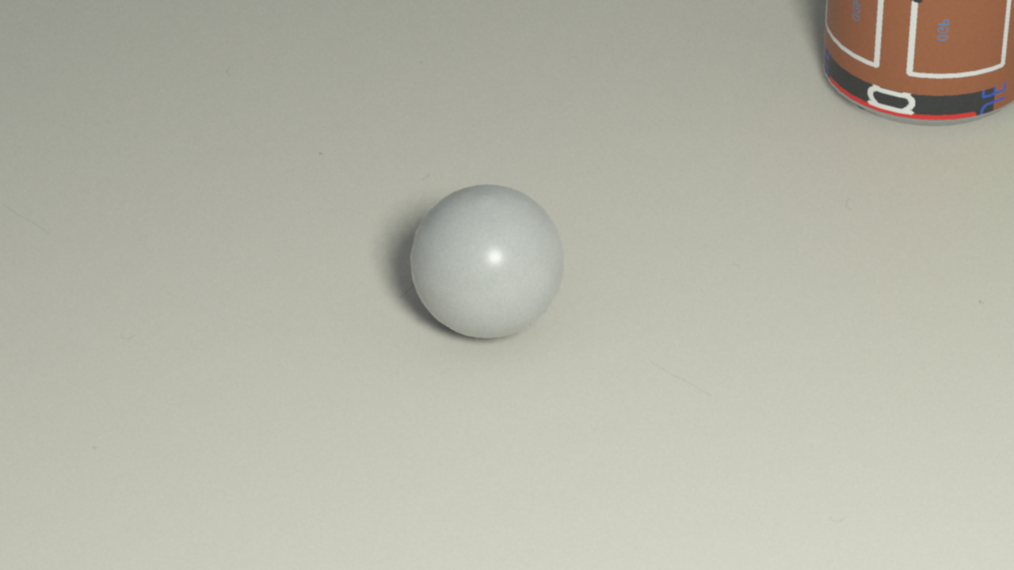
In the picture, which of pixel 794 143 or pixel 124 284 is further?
pixel 794 143

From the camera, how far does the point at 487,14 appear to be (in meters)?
0.90

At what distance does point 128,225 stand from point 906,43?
9.49 inches

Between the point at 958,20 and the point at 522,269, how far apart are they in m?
0.17

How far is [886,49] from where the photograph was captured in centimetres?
82.2

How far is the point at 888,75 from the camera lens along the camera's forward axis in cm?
82.7

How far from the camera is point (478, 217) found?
2.400 ft

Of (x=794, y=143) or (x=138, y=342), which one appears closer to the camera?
(x=138, y=342)

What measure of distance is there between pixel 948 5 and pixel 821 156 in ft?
0.20

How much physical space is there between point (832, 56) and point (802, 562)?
8.64 inches

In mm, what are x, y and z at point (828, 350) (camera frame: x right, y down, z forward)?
(89, 18, 748)

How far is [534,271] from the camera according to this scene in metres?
0.73

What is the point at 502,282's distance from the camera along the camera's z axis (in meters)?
0.73

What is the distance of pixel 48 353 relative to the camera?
75.5cm

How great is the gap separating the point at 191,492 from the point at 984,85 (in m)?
0.28

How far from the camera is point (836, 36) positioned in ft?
2.75

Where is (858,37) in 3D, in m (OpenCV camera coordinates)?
(0.108, -0.076, 0.827)

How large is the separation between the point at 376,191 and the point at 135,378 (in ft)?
0.36

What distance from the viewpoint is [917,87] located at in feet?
2.71

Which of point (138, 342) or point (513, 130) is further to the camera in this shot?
point (513, 130)

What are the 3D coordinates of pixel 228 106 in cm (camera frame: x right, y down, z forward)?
(-8.9, -5.7, 85.6)
